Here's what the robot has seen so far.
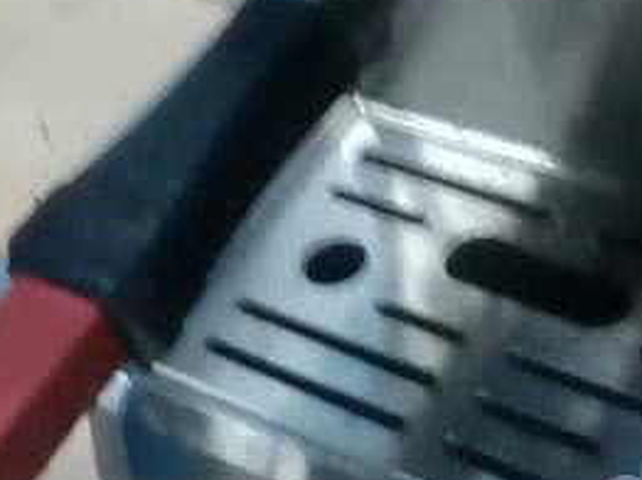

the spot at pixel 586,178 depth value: 434 millimeters
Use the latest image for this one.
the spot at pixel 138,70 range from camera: 634 millimeters
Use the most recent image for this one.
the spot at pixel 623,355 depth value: 396 millimeters
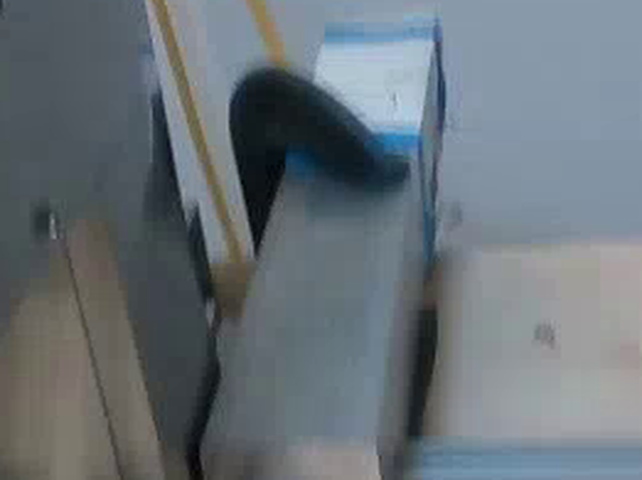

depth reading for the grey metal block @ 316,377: 664 millimeters
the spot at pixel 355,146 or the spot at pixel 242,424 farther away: the spot at pixel 355,146
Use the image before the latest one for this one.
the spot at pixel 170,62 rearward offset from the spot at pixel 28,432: 298 millimeters
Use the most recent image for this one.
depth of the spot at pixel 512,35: 1361 millimeters
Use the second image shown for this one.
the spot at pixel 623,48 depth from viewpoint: 1354 millimeters
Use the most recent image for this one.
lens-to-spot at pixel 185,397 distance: 630 millimeters
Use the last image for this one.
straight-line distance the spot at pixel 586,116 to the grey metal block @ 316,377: 784 millimeters
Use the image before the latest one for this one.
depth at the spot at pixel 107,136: 608 millimeters
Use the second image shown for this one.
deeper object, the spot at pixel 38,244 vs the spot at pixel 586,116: the spot at pixel 586,116
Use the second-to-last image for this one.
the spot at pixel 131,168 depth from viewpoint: 378 millimeters
